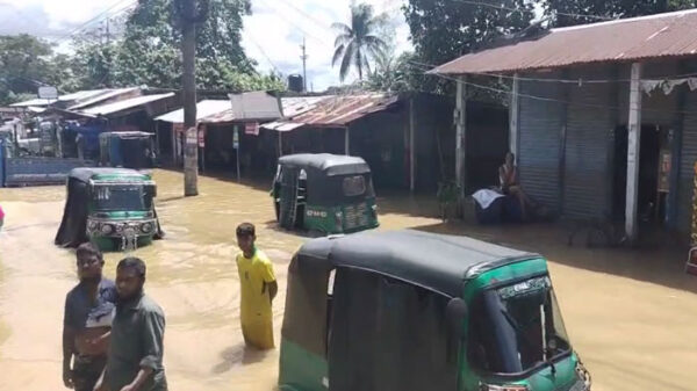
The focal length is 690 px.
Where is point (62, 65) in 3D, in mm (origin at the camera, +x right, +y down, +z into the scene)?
(-30712, -13954, 74188)

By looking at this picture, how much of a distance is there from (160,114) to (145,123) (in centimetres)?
353

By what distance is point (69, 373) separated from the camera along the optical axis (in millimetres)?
4945

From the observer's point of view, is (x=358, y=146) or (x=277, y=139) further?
(x=277, y=139)

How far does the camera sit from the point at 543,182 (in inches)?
689

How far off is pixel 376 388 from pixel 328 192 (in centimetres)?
1020

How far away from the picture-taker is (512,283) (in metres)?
4.52

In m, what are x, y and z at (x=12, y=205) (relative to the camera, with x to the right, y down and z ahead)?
(-10.53, 0.33, 21.66)

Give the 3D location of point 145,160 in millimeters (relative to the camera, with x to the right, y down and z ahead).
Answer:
(-9561, -1644, 32625)

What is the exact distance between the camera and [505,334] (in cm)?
439

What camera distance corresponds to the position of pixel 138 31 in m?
53.6

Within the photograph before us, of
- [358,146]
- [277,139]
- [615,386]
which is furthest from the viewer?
[277,139]

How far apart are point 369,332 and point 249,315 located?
3196 millimetres

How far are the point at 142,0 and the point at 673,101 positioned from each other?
1882 inches

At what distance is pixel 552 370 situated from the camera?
14.9 ft

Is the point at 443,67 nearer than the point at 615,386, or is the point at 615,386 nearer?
the point at 615,386

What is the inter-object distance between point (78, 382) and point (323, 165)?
10374mm

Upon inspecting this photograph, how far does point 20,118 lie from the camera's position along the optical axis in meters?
48.2

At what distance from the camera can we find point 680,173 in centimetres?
1433

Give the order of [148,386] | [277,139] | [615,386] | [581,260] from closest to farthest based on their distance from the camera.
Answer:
[148,386], [615,386], [581,260], [277,139]

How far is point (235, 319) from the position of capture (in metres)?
9.77

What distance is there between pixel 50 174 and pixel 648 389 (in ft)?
84.3

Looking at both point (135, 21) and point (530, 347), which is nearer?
point (530, 347)
